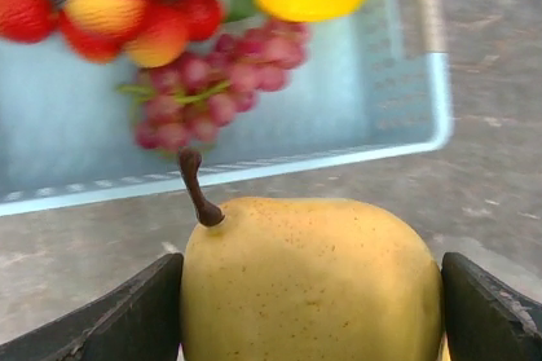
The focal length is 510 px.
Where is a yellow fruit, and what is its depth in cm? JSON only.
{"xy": [317, 360], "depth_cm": 10.9}
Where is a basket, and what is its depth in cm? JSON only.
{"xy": [21, 126], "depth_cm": 29.7}
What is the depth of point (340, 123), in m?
0.400
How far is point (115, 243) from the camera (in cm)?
32.7
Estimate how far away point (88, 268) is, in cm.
31.9
